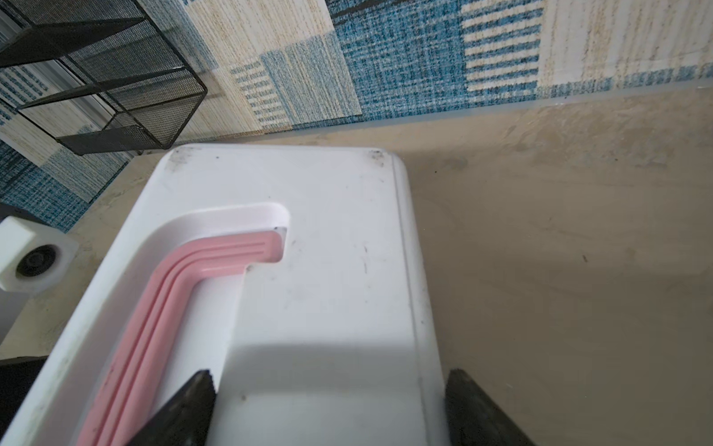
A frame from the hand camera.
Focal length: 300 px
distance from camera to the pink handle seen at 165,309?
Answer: 5.0 inches.
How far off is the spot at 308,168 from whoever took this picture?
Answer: 5.9 inches.
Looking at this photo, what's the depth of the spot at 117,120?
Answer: 23.5 inches.
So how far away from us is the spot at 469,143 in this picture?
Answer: 12.6 inches.
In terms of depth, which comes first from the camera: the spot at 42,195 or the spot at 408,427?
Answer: The spot at 408,427.
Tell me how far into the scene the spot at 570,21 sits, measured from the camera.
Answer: 11.6 inches.
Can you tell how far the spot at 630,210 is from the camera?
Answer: 9.1 inches.
